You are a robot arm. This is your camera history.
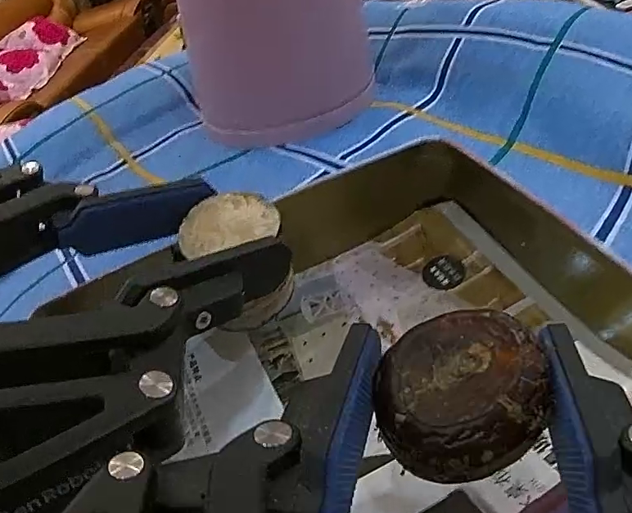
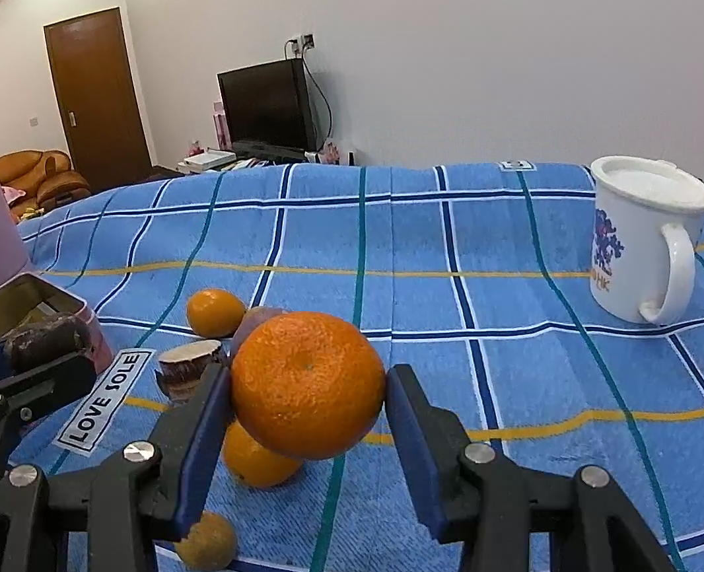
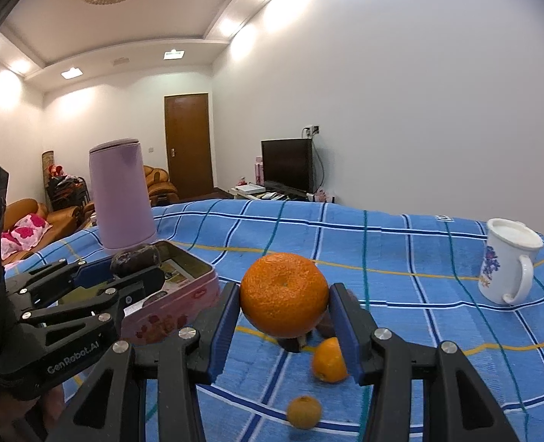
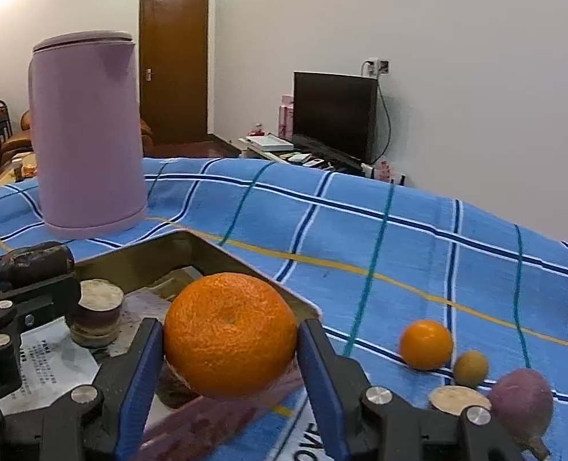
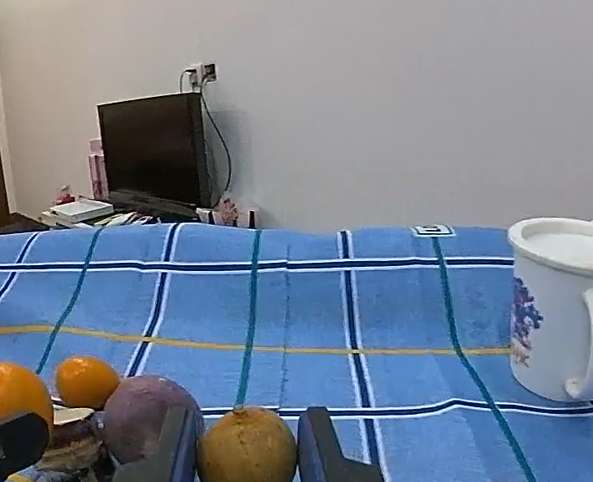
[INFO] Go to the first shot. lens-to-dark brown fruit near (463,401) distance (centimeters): 9.4
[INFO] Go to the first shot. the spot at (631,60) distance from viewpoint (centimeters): 24.5
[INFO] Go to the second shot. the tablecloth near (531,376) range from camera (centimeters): 20.9
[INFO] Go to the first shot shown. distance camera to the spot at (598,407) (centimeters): 7.8
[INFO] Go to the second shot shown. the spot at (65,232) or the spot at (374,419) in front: spot at (374,419)
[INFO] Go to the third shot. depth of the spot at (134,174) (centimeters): 41.0
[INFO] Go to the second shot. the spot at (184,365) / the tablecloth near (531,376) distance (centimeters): 18.8
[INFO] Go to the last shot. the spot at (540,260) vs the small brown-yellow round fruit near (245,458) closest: small brown-yellow round fruit near (245,458)
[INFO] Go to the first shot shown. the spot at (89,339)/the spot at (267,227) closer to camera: spot at (89,339)
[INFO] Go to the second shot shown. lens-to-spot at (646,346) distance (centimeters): 21.8
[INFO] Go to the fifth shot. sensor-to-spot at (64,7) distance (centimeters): 265.1
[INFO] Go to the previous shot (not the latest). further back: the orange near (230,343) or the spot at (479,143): spot at (479,143)
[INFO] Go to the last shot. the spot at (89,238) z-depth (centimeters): 45.4
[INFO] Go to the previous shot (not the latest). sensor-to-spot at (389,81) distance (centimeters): 168.0
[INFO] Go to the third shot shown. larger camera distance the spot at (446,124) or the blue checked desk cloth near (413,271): spot at (446,124)
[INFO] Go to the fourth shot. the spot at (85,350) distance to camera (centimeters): 20.0
